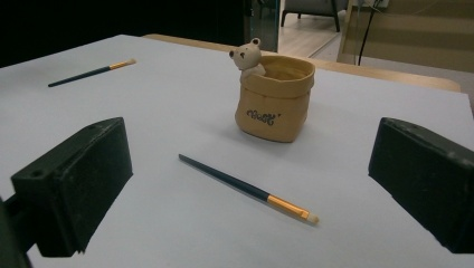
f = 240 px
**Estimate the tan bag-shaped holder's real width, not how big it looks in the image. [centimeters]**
Approx. 7.2 cm

